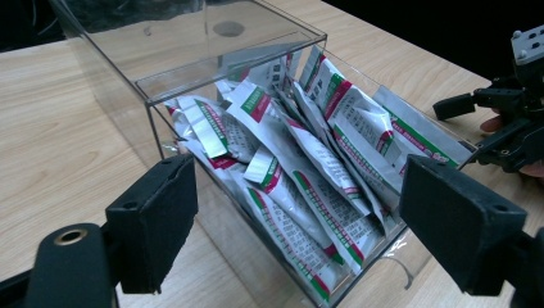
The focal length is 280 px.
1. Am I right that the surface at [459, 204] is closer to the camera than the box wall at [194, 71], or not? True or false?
True.
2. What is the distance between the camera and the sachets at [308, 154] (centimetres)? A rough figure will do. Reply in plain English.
It's about 16 cm away.
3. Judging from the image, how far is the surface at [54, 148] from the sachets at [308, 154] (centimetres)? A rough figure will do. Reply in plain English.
About 25 cm, straight-line.
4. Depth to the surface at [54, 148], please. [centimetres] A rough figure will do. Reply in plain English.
It's about 26 cm away.
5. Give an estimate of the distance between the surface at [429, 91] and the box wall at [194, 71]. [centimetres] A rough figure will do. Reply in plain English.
approx 35 cm
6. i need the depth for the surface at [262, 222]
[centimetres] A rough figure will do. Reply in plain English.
The camera is 12 cm from the surface at [262, 222].
